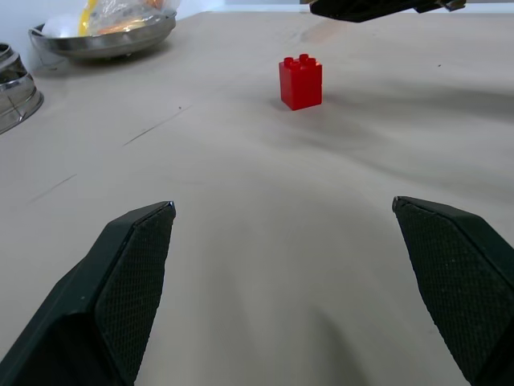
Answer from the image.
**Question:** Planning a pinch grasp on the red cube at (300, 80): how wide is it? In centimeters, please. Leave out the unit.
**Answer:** 3.8

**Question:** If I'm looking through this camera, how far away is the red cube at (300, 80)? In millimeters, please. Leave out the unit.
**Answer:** 272

